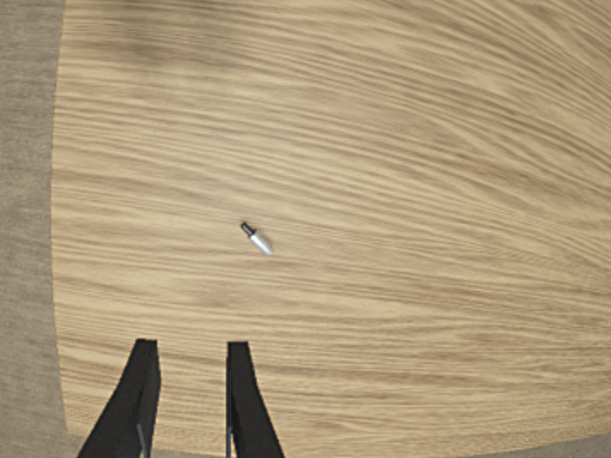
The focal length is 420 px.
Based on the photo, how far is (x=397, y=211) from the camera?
0.341 m

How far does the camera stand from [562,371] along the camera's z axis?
0.490 metres

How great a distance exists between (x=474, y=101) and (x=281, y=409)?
34.9 cm

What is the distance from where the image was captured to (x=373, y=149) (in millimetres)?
316

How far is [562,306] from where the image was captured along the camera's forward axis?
0.432 m

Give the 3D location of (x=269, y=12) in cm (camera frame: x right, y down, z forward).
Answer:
(-2.0, -14.8, 26.1)

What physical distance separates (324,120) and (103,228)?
18.9 cm

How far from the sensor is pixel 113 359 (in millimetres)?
355

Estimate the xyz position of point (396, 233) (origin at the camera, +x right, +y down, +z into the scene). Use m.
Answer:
(0.077, 0.003, 0.349)

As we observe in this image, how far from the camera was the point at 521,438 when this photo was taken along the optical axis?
545 mm

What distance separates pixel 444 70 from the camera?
299mm

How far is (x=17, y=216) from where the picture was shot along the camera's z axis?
37.38 inches

